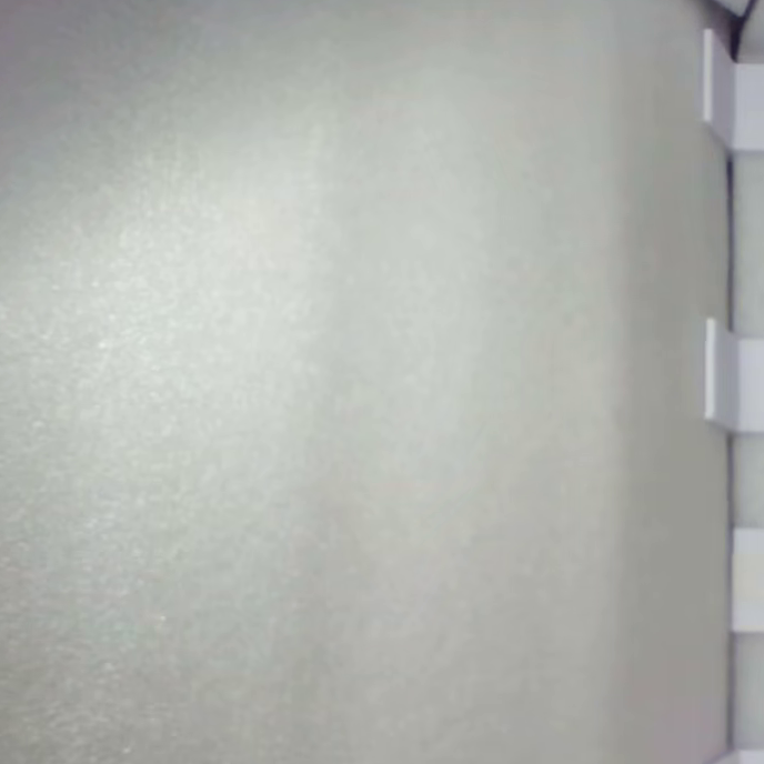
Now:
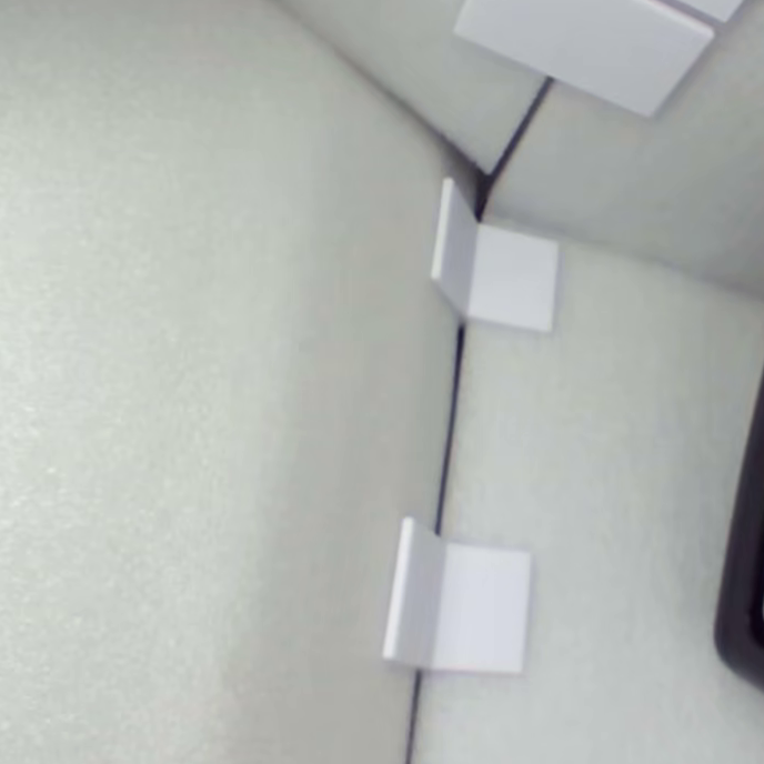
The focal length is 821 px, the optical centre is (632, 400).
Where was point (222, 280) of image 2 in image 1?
[564, 150]
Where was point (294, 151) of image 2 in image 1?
[593, 35]
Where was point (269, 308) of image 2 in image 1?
[596, 166]
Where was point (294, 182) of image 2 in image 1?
[597, 61]
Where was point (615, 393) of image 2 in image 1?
out of view
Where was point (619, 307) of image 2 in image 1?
out of view
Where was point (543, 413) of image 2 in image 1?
out of view
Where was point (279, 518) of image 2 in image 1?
[627, 322]
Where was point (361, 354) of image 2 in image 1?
[661, 194]
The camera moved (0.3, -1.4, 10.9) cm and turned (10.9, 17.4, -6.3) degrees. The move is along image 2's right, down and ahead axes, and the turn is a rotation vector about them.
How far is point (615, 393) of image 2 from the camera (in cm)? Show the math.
Match in image 1: out of view, so can't triangulate
Depth ≈ 56.3 cm
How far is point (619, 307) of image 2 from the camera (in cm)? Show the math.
Match in image 1: out of view, so can't triangulate
Depth ≈ 58.3 cm
